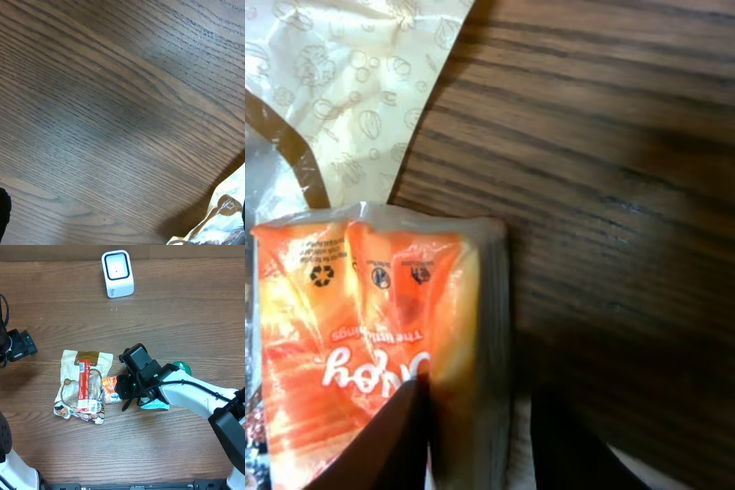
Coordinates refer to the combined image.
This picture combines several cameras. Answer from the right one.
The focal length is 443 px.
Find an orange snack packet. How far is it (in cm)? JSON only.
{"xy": [369, 324], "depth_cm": 9.0}
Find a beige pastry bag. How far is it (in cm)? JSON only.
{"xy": [332, 129], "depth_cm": 9.6}
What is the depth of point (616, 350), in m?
0.091
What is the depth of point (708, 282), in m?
0.082
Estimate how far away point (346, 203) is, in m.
0.103
